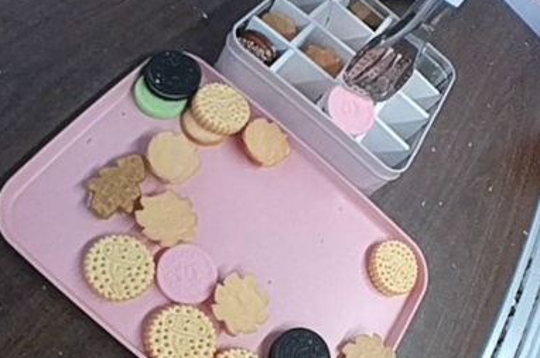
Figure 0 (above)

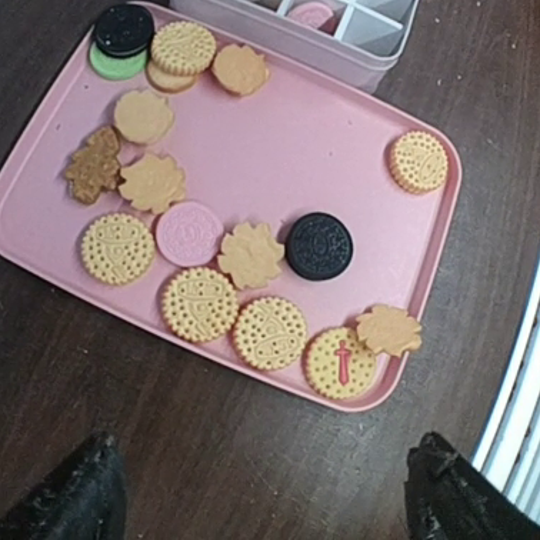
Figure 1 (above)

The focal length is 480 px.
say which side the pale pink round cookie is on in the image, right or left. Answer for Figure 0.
left

